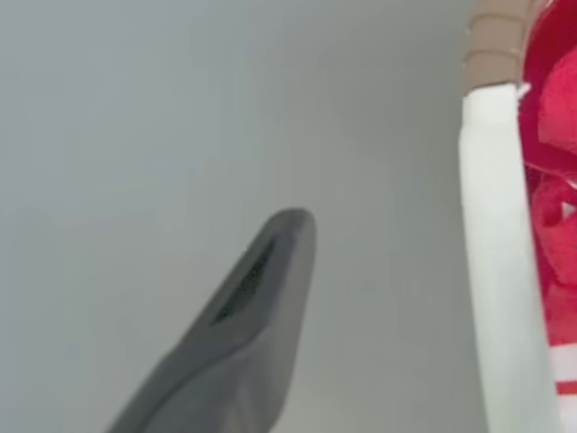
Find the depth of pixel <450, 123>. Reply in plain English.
Looks like 25.7 cm.
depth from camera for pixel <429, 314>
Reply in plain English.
Somewhere near 25.2 cm.
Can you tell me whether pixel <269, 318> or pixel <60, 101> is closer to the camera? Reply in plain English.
Closer: pixel <269, 318>
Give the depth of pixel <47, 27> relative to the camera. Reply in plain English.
Looks like 27.6 cm.
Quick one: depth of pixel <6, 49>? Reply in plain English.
It's roughly 27.7 cm from the lens.
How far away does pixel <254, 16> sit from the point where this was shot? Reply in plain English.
Depth: 26.9 cm.
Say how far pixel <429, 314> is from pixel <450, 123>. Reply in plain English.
Looks like 7.2 cm.
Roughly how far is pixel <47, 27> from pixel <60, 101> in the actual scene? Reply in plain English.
About 2.9 cm.
